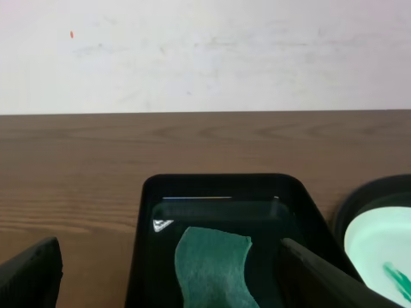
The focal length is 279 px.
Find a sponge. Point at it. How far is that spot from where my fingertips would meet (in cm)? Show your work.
Where the fingertips would meet: pixel (165, 253), depth ≈ 9.5 cm
Sponge: pixel (213, 269), depth ≈ 24.2 cm
Ahead = object depth − fingertip depth = 24.2 − 9.5 = 14.7 cm
Right of the fingertips ≈ 4.0 cm
Down from the fingertips ≈ 6.7 cm
Straight-line distance = √(ahead² + right² + down²) = √(14.7² + 4.0² + 6.7²) = 16.6 cm
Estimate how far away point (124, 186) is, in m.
0.396
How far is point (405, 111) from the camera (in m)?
0.589
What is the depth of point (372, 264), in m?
0.264
